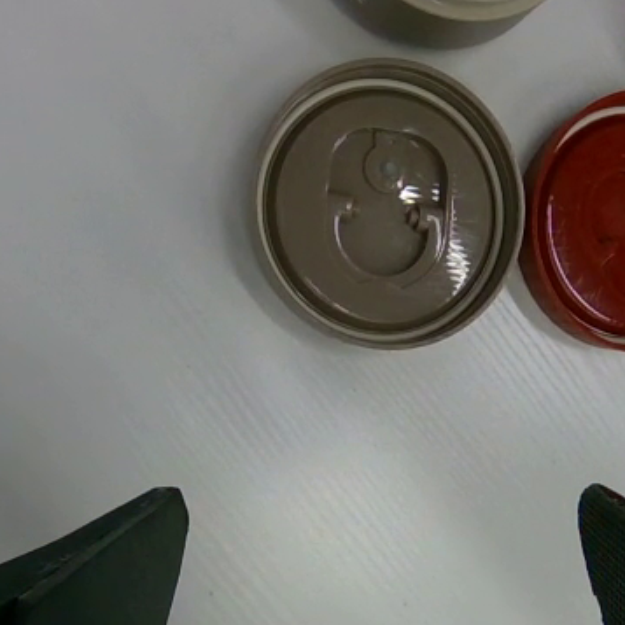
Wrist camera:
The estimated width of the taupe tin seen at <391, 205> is 11.3 centimeters.
